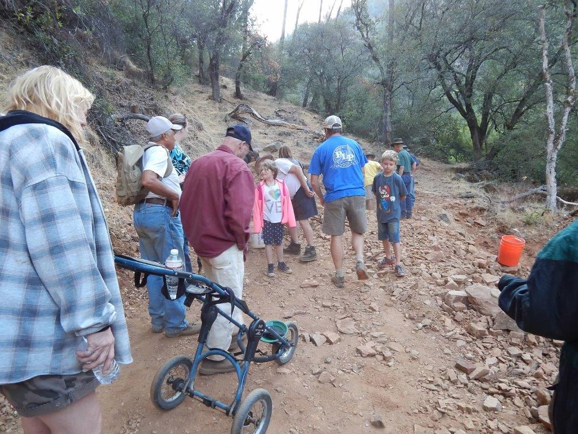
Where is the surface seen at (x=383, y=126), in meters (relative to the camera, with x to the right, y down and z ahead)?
(4.19, -3.99, 14.71)

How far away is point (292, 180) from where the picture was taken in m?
5.13

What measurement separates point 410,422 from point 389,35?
609 inches

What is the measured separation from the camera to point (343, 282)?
4.51 m

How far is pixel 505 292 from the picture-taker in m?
1.55

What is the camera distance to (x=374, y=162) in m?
7.25

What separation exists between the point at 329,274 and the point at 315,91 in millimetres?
17858

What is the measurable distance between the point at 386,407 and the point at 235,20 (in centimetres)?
1582

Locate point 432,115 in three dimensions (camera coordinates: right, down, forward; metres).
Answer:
(6.61, -4.68, 15.33)

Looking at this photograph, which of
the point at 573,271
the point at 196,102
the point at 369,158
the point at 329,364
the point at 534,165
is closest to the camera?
the point at 573,271

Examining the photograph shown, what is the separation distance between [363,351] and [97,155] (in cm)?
546

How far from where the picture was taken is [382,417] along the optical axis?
2542 mm

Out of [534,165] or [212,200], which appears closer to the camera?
[212,200]

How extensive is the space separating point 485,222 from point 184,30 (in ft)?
37.1

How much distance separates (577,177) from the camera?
34.3 feet

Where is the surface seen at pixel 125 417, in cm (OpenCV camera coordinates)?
(-123, 150, 249)

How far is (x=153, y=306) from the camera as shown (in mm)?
3396

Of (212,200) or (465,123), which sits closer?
(212,200)

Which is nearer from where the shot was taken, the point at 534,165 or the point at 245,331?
the point at 245,331

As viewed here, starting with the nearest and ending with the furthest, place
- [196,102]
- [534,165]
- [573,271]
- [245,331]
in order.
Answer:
[573,271]
[245,331]
[534,165]
[196,102]

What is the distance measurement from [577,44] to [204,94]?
13995mm

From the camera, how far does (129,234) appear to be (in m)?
5.07

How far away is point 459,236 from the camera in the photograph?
6528mm
